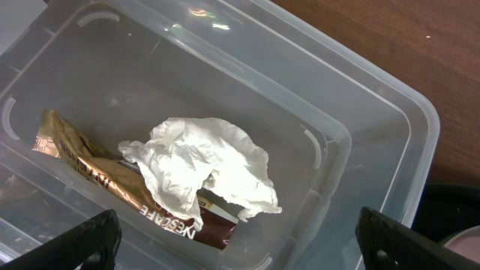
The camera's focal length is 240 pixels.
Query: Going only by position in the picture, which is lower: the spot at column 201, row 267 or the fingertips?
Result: the spot at column 201, row 267
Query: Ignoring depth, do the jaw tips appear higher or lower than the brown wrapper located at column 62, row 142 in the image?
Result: lower
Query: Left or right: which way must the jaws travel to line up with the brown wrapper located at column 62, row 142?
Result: left
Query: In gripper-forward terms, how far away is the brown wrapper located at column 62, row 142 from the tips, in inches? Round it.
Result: 4 in
